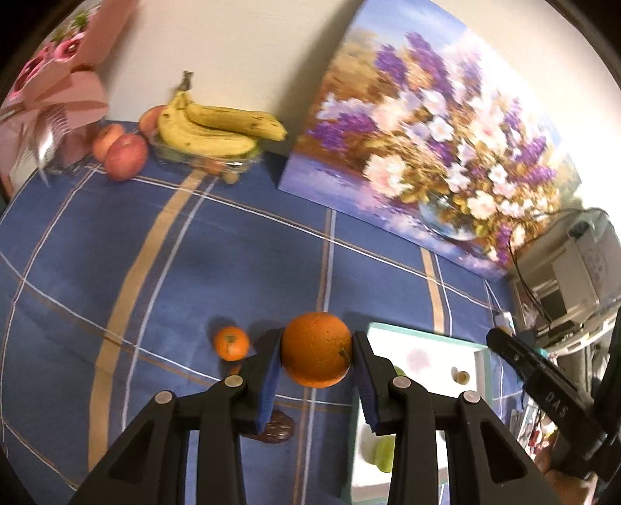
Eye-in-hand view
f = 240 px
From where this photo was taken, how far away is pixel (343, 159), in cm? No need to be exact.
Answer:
around 33 centimetres
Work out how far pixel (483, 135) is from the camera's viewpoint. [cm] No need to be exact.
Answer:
around 26 centimetres
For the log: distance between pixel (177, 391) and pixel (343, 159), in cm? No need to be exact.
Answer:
around 37 centimetres
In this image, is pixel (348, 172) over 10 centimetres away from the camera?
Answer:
yep
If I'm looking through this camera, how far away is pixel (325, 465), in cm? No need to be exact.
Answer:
around 21 centimetres
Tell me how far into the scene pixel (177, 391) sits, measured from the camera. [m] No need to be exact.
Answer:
around 0.19 metres
